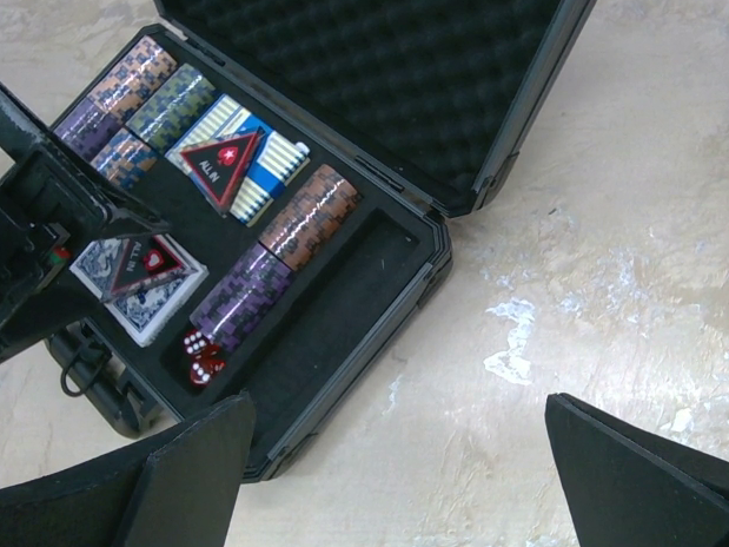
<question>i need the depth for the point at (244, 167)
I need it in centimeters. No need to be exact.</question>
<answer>36 centimeters</answer>
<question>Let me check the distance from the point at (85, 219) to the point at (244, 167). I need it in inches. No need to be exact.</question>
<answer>5 inches</answer>
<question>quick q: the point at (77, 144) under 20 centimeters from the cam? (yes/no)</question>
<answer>no</answer>
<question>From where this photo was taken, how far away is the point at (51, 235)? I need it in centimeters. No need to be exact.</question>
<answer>26 centimeters</answer>
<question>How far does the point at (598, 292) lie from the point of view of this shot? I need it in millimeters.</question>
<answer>341 millimeters</answer>
